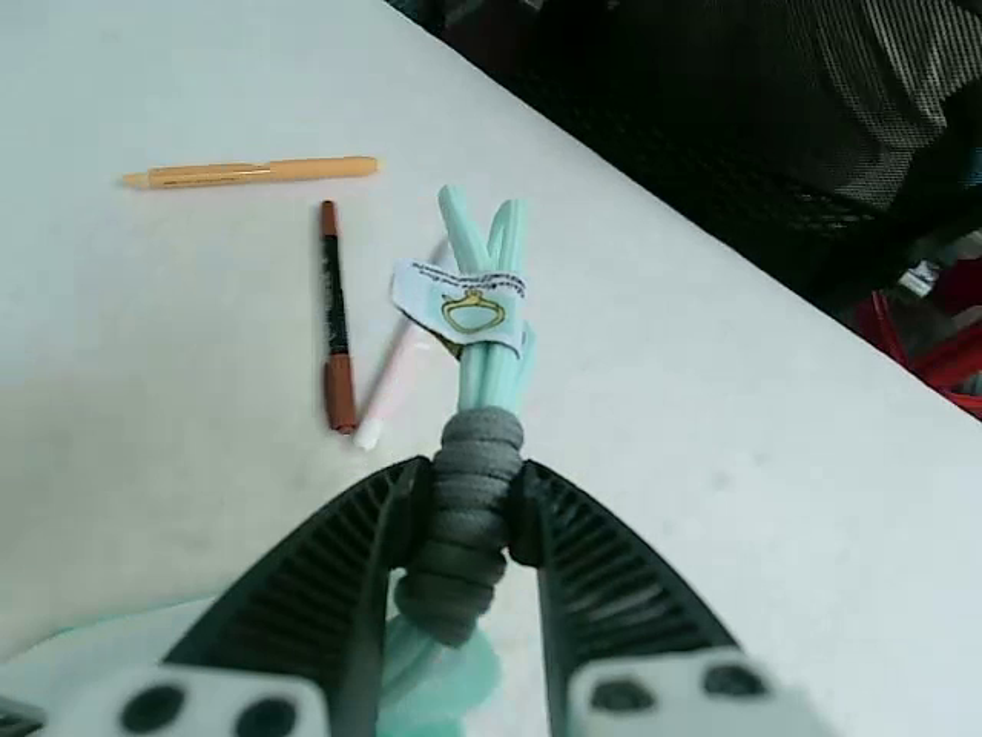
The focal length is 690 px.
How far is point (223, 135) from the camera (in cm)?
40.4
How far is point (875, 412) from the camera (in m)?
0.425
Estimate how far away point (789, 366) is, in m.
0.424
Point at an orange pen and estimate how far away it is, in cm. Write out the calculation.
Position in the image: (253, 171)
Edge pixels: (123, 180), (379, 165)
Size in pixels = sqrt((379 - 123)^2 + (180 - 165)^2) = 256 px
Real size: about 13.8 cm
Depth = focal length * real size / size in pixels = 690 * 13.8 / 256 = 37.2 cm
